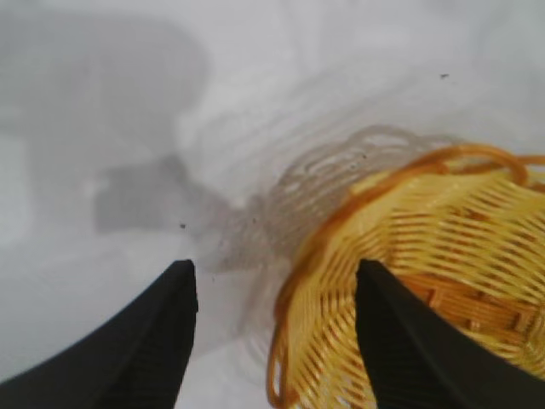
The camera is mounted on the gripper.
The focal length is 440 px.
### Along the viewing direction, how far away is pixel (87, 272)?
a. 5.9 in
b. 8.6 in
a

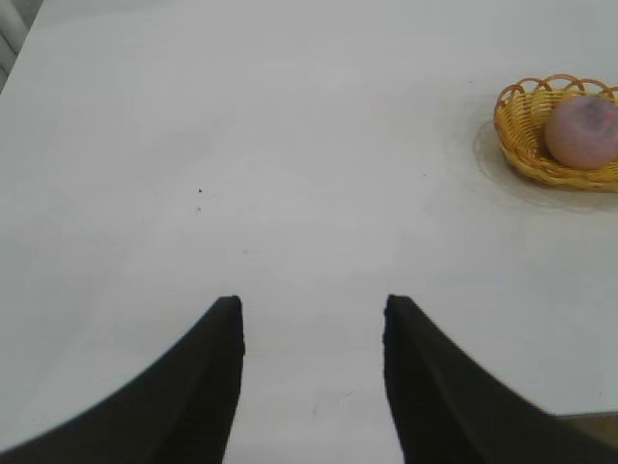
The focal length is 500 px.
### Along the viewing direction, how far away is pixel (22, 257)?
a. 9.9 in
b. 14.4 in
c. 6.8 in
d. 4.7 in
b

